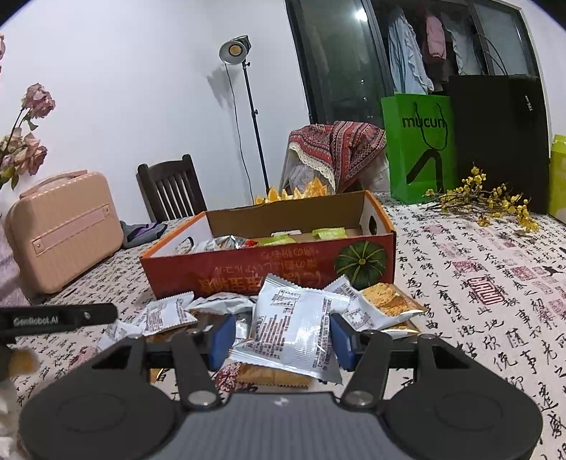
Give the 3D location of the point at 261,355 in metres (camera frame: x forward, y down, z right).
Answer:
(0.120, 0.061, -0.011)

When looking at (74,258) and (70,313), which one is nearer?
(70,313)

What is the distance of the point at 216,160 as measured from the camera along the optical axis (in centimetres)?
168.7

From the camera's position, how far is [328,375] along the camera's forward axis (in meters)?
0.113

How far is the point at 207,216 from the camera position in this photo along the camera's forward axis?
0.539 metres

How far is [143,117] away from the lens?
3.285ft

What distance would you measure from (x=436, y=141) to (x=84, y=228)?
2.892ft

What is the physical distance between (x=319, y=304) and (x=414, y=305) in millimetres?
125

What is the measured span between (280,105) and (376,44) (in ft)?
3.146

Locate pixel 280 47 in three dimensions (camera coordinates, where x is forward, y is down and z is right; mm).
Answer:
(1716, -1422, -21)

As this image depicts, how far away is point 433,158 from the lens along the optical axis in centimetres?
56.2

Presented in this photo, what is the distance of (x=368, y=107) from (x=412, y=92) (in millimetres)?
693

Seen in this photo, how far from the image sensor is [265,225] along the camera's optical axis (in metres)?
0.526

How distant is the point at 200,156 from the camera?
149.7 centimetres

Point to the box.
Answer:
[266, 270]

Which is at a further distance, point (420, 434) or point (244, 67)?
point (244, 67)

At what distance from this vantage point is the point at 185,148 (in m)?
1.340

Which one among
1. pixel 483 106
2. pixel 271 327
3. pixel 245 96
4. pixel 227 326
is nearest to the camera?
pixel 227 326
